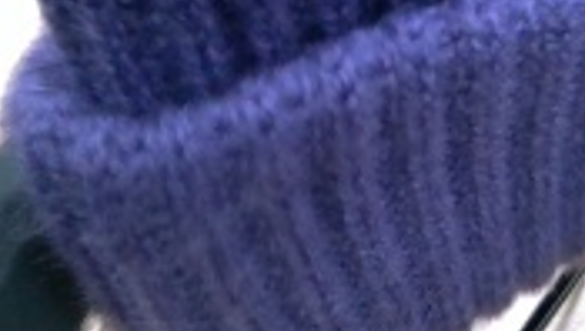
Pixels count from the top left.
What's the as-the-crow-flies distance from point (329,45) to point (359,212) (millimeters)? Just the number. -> 21
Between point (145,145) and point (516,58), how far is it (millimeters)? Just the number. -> 39
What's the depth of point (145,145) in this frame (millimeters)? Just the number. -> 72
